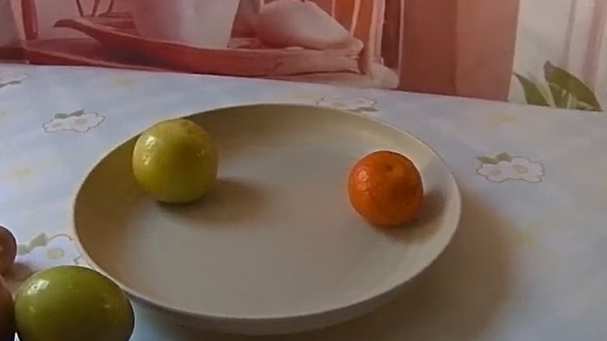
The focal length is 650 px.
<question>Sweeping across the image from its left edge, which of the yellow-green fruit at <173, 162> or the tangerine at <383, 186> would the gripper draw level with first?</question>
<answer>the yellow-green fruit</answer>
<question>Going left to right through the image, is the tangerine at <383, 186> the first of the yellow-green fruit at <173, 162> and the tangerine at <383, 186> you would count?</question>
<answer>no</answer>
